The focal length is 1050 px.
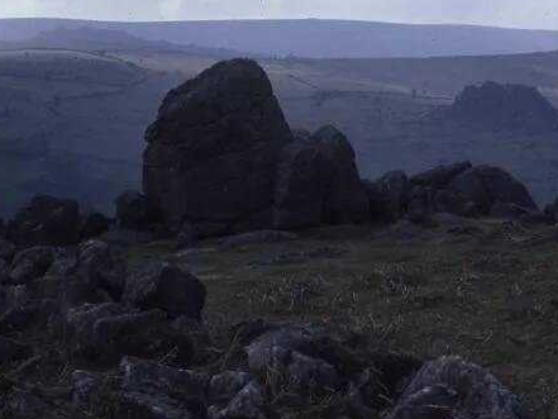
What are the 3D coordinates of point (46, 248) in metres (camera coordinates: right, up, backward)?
(-3.95, -0.67, -18.12)

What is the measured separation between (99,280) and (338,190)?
43.0ft

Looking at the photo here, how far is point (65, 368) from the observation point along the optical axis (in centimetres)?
1132

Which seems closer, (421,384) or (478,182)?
(421,384)

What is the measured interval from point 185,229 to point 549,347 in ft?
50.7

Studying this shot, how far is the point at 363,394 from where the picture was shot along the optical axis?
874 cm

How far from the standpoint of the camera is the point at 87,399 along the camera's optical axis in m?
9.79

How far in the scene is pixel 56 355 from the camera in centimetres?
1176

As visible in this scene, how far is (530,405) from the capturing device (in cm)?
976

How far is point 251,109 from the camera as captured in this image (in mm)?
28007

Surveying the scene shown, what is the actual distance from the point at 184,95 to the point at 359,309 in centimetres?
1370

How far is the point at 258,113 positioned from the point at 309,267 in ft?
25.9

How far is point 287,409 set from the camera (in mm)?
8622

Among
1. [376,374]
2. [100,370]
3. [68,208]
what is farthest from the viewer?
[68,208]

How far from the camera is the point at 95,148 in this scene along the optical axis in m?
77.9

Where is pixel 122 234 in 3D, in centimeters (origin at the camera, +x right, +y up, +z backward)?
(-404, -66, -2735)

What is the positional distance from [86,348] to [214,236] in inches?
625

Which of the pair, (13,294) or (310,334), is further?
(13,294)

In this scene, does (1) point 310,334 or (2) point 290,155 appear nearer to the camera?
(1) point 310,334

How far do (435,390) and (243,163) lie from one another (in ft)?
68.2

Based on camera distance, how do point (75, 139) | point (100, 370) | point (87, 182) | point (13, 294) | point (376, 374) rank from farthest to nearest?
point (75, 139) → point (87, 182) → point (13, 294) → point (100, 370) → point (376, 374)

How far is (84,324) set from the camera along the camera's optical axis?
11828 millimetres

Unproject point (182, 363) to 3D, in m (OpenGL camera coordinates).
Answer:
(-1.00, -1.61, -10.99)
